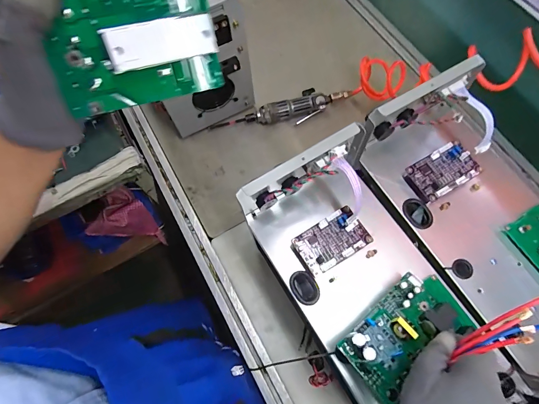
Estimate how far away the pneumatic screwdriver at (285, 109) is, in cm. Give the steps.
Opposite edges: (209, 128), (360, 91)
True size across the view ~ 34.5 cm
Size in the image = sqrt((360 - 209)**2 + (128 - 91)**2) = 155 px
Focal length ~ 320 px
Distance = focal length * true size / size in the image = 320 * 34.5 / 155 = 71.2 cm
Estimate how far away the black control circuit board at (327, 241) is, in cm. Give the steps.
Opposite edges: (300, 261), (360, 221)
True size across the view ~ 9.6 cm
Size in the image = sqrt((360 - 300)**2 + (261 - 221)**2) = 72 px
Distance = focal length * true size / size in the image = 320 * 9.6 / 72 = 42.7 cm
